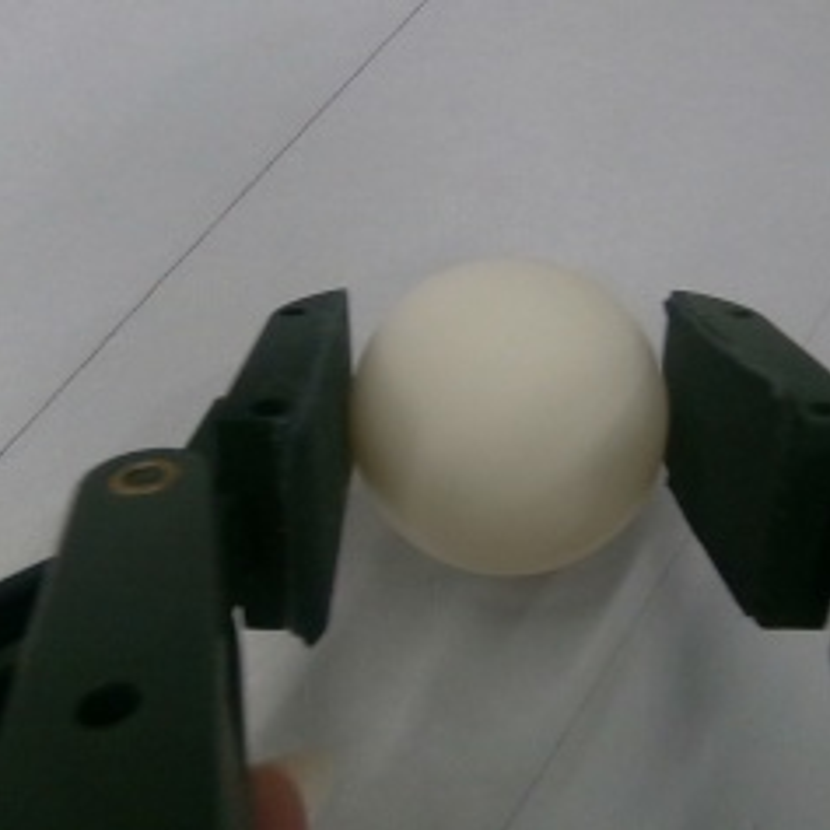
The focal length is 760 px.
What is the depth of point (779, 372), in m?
0.082
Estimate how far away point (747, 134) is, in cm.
13.7
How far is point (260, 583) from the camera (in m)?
0.083
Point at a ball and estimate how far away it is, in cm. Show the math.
Location: (506, 397)
Opposite edges: (351, 416), (667, 416)
Apparent size = 667 - 351 = 316 px
Physical size ≈ 4.1 cm
Distance = focal length · physical size / apparent size = 760 · 4.1 / 316 = 9.9 cm
